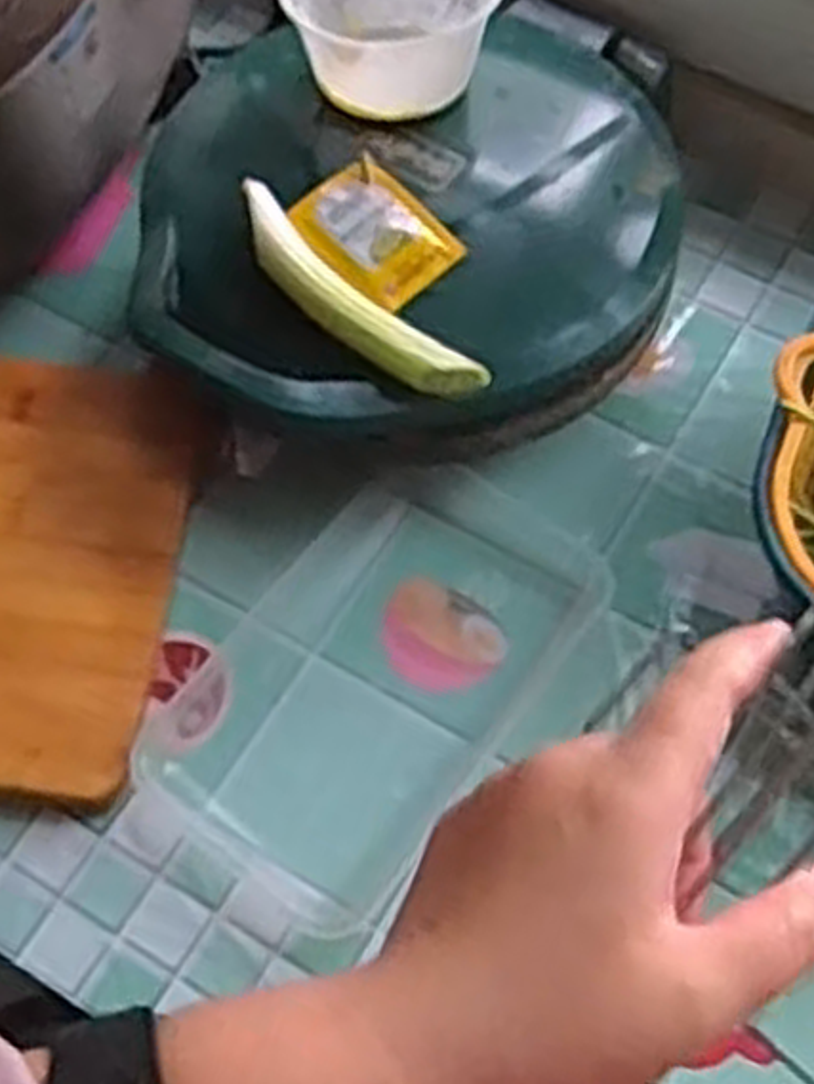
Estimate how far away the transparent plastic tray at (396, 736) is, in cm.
73.9
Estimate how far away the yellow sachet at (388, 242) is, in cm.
72.3
